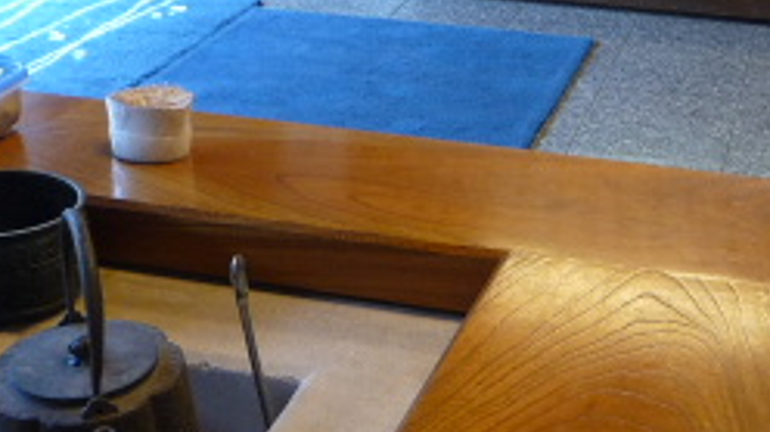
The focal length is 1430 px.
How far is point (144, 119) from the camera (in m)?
1.332
